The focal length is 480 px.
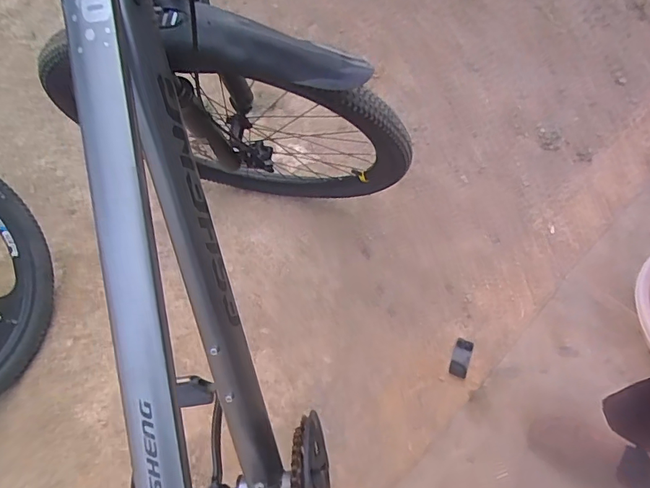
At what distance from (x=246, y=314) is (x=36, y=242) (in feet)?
1.534

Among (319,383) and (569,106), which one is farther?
(569,106)

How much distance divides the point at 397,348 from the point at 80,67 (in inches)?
31.65

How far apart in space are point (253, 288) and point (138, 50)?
0.720 meters

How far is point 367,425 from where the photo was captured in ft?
3.030

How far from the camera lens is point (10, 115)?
133.2 cm

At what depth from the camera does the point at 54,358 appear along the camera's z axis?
98.9 cm

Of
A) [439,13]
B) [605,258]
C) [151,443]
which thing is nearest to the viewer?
[151,443]

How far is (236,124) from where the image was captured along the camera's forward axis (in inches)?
34.32

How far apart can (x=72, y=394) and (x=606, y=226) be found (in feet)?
3.957

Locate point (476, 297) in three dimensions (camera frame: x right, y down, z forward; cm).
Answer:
(33.2, 11.7, 104.2)

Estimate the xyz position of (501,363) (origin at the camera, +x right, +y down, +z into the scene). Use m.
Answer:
(0.355, 0.241, 0.957)

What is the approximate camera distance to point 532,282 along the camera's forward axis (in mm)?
1046

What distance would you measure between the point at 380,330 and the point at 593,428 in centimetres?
43.7

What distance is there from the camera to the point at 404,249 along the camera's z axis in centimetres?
110.2

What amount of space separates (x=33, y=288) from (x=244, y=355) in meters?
0.695

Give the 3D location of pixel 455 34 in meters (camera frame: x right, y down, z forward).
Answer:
(0.382, -0.612, 1.391)

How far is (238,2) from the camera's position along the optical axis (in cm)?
148.2

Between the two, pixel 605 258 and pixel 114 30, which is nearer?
pixel 114 30

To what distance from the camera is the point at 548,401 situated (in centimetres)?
92.8

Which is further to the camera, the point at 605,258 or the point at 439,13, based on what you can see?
the point at 439,13

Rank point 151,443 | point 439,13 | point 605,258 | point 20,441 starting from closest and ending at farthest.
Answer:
point 151,443, point 20,441, point 605,258, point 439,13

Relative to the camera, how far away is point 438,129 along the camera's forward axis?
1242mm
